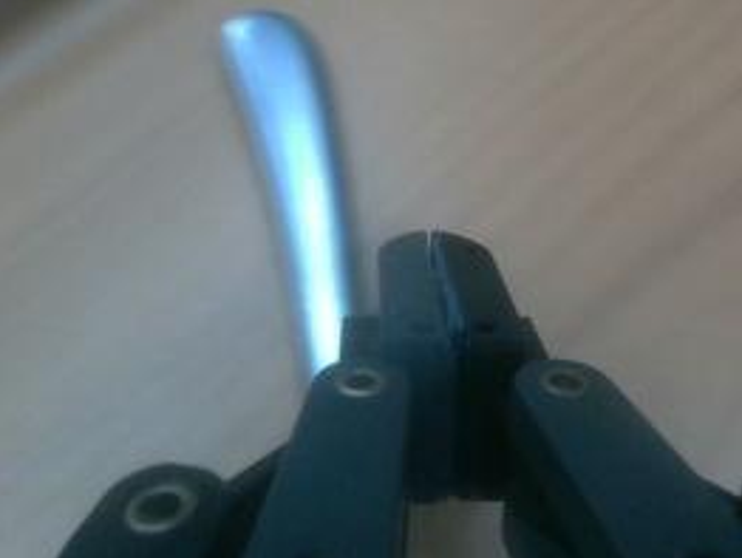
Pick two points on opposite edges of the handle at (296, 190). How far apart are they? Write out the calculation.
Real size ≈ 1.4 cm
Endpoints: (269, 198), (340, 179)
Size in the image = √((340 - 269)² + (198 - 179)²) = 73 px
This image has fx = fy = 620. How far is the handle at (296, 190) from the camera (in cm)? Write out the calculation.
Distance = focal length · real size / size in the image = 620 · 1.4 / 73 = 11.9 cm
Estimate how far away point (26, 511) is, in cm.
9.9
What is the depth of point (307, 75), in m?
0.13
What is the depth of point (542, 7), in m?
0.14
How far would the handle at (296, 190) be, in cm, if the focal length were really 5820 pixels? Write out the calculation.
Distance = focal length · real size / size in the image = 5820 · 1.4 / 73 = 111.6 cm
